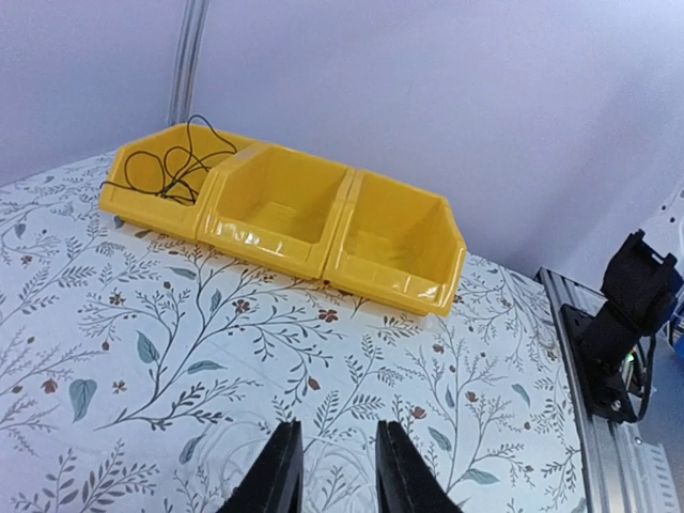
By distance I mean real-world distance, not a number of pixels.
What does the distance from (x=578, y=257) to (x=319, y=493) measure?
554 mm

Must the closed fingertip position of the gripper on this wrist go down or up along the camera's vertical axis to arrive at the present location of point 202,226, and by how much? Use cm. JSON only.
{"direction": "up", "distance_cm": 7.5}

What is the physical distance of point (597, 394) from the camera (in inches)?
11.18

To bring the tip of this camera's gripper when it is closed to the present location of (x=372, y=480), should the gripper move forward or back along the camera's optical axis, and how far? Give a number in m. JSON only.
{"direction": "forward", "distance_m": 0.097}

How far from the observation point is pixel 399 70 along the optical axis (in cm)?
50.6

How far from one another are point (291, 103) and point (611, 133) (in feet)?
1.725

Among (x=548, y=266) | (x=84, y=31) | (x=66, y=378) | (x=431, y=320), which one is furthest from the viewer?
(x=548, y=266)

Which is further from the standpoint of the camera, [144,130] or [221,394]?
[144,130]

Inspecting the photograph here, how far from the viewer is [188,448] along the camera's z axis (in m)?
0.178

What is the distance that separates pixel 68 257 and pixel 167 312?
12.4 centimetres

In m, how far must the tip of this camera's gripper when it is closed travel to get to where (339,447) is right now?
0.134

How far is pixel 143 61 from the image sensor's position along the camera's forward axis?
512 mm

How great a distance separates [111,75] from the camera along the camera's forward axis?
465 millimetres

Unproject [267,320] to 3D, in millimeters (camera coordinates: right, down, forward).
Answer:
(-58, 56, 290)

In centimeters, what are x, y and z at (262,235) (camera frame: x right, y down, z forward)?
(-6.8, -1.4, 31.9)

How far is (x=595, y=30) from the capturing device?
14.79 inches

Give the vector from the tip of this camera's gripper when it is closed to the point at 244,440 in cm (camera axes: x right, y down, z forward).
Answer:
(-5.7, 6.1, 10.0)

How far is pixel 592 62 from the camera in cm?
39.8

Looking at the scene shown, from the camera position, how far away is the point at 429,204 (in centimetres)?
44.2

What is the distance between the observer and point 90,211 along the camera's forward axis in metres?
0.347

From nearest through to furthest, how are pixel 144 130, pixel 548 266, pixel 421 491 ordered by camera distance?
pixel 421 491
pixel 548 266
pixel 144 130

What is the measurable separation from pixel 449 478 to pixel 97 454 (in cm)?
21.6

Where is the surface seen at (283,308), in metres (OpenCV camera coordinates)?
(-0.047, 0.049, 0.309)

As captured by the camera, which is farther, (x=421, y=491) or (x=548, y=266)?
(x=548, y=266)

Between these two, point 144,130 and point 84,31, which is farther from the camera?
point 144,130

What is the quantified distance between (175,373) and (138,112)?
53.7cm

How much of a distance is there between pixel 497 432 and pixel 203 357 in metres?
0.228
